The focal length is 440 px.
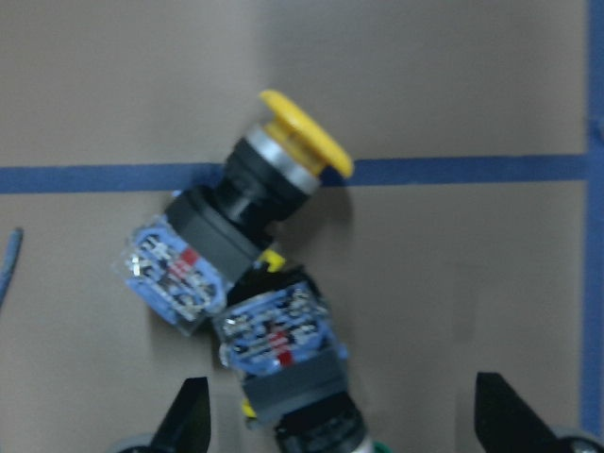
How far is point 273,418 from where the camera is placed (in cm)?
14.3

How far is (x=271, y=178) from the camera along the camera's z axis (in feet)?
0.446

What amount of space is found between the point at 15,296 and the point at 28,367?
1.13 inches

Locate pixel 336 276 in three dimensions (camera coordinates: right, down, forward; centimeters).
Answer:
(1.2, 1.9, 16.9)

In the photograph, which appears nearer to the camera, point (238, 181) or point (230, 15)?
point (238, 181)

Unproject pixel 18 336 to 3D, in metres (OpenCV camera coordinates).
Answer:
(-0.112, 0.042, 0.171)

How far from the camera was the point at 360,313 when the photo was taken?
171 millimetres

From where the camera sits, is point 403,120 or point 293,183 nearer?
point 293,183

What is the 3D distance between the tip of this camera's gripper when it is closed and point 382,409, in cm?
2.8

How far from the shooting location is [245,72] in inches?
6.38

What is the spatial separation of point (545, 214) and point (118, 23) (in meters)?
0.176

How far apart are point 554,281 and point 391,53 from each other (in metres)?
0.108

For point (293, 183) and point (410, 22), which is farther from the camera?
point (410, 22)

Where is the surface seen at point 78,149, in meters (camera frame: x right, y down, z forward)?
(-0.084, -0.029, 0.164)

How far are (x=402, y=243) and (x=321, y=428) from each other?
0.072m

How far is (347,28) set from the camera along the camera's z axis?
6.38 inches

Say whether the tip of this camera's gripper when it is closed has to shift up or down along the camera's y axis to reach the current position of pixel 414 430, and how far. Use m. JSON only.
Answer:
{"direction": "down", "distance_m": 0.024}

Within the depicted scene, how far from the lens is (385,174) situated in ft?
0.546

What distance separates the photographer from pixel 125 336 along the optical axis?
0.562ft

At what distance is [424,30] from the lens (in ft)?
0.533

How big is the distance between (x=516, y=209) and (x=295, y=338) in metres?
0.098

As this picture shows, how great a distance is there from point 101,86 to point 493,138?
0.148 metres

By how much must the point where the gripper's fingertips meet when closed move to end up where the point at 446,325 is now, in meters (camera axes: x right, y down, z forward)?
(0.043, -0.019, 0.011)

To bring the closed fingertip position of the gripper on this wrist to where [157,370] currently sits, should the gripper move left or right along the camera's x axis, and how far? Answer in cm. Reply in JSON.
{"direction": "left", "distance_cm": 7.1}

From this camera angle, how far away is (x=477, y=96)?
165 millimetres
